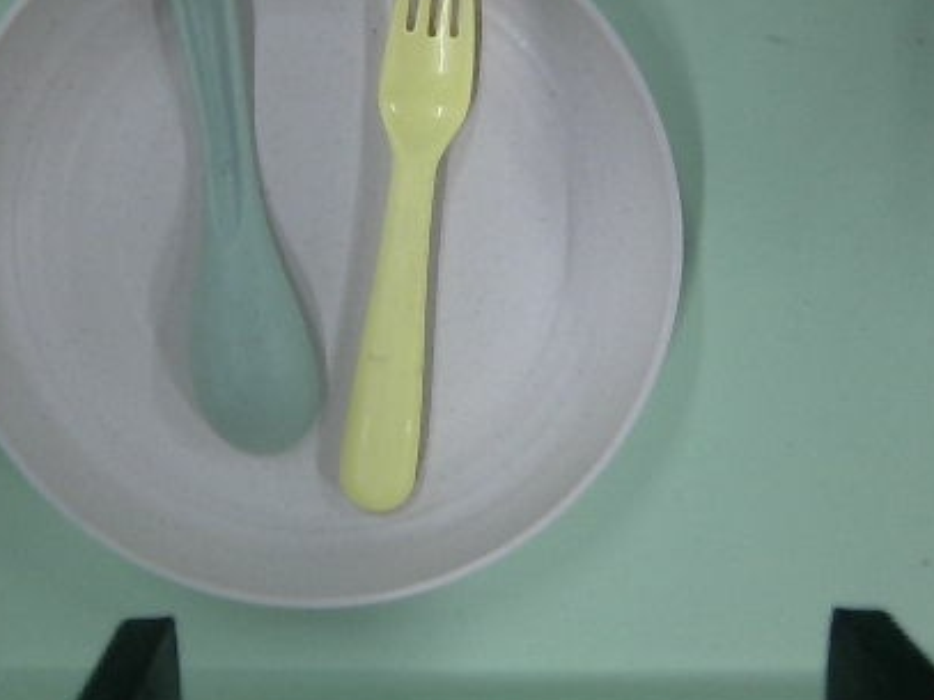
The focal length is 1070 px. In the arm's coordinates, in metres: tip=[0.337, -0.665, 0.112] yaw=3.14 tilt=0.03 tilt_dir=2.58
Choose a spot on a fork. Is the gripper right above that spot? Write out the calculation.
Fork: pixel (425, 88)
Spot straight below the gripper: (450, 405)
Error right in the picture ≈ -0.005 m
Error up in the picture ≈ 0.085 m
Picture right, in the arm's axes = (cos(yaw), sin(yaw)) = (cos(3.14), sin(3.14)) = (-1.000, 0.002)
Picture up, in the arm's axes = (-sin(yaw), cos(yaw)) = (-0.002, -1.000)
Move = error right · picture right + error up · picture up = -0.005 · (-1.000, 0.002) + 0.085 · (-0.002, -1.000) = (0.005, -0.085) m
Target = tip + move = (0.337, -0.665) + (0.005, -0.085) = (0.342, -0.750) m
Distance to move = √(0.005² + (-0.085)²) = 0.085 m
Lined up (within 0.02 m)? 0.085 ≥ 0.02, so no
